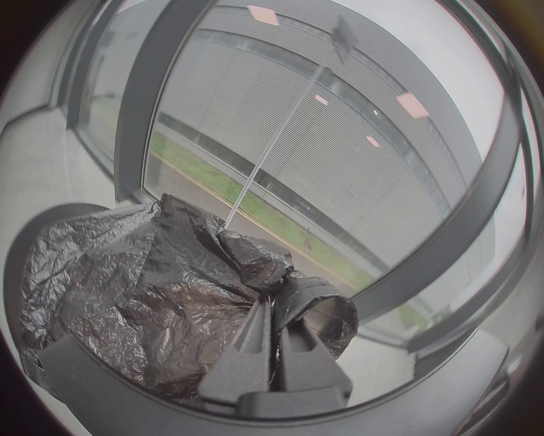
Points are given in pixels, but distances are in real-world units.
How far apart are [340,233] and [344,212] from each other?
91mm

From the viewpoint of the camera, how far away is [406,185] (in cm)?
42.9

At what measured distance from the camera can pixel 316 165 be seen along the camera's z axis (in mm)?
472

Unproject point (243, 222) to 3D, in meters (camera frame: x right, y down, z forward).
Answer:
(-0.127, 0.016, 0.636)

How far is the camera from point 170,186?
62.7 cm

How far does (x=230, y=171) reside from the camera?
21.23 inches

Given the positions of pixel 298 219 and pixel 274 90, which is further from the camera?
pixel 298 219

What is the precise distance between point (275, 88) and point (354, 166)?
0.369 metres

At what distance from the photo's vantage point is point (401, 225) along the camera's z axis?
493mm

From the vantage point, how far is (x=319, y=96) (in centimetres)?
37.2

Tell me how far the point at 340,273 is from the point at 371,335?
0.767 meters

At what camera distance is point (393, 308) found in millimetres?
505

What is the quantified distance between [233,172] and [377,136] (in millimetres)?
536

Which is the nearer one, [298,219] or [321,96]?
[321,96]

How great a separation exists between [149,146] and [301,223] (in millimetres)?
803

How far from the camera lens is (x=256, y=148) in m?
0.483

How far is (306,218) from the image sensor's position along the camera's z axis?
567mm

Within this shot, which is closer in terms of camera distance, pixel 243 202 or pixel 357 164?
pixel 357 164

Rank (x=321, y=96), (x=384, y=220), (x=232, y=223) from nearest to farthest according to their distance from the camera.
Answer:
(x=321, y=96)
(x=384, y=220)
(x=232, y=223)

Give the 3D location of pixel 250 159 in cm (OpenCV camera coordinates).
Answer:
(-7.8, -21.5, 50.5)

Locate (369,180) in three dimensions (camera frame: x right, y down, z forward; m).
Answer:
(0.342, -0.134, 0.454)

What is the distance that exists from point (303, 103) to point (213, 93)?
320 mm

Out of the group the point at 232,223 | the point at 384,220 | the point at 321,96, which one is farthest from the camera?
the point at 232,223
